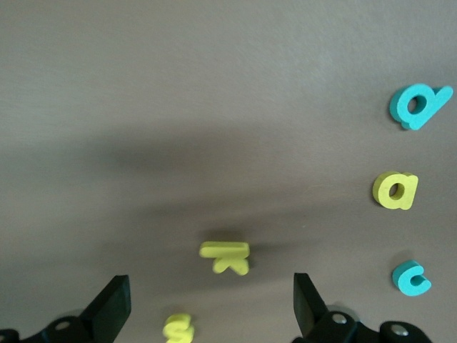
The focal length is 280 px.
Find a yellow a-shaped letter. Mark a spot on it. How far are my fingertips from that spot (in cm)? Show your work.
Where the fingertips would meet: at (213, 279), depth ≈ 16.4 cm
Yellow a-shaped letter: at (395, 191), depth ≈ 18.8 cm
Ahead = object depth - fingertip depth = 18.8 - 16.4 = 2.4 cm
Right of the fingertips ≈ 12.3 cm
Down from the fingertips ≈ -5.1 cm
Total distance = √(ahead² + right² + down²) = √(2.4² + 12.3² + (-5.1)²) = 13.5 cm
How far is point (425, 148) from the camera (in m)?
0.180
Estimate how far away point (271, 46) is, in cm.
16.3
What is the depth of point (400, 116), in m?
0.169
